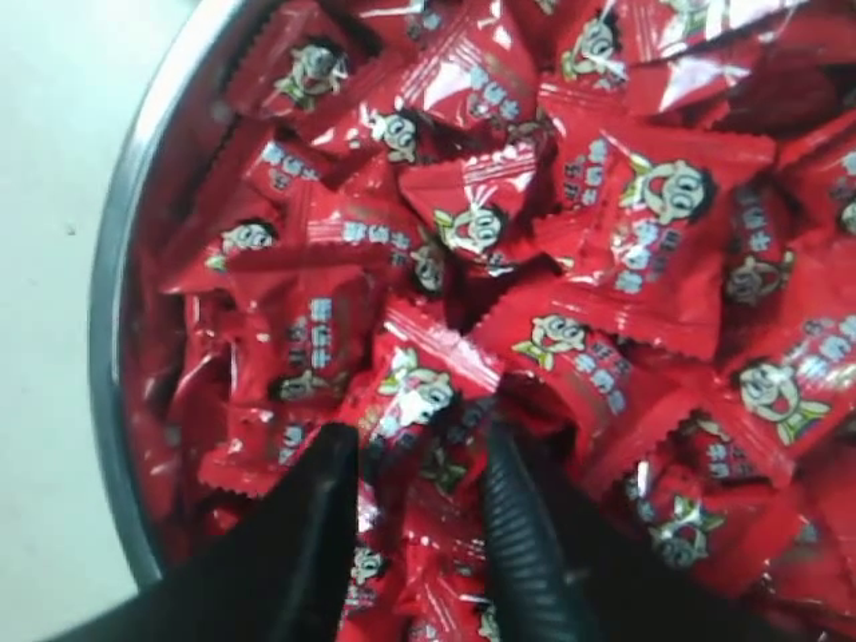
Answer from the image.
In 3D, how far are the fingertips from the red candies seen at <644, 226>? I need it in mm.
60 millimetres, roughly.
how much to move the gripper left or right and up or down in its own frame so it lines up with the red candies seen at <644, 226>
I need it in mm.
Move 41 millimetres right and 41 millimetres up.
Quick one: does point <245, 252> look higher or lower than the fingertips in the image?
In the image, point <245, 252> appears higher than the fingertips.
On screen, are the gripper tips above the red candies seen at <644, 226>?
No.
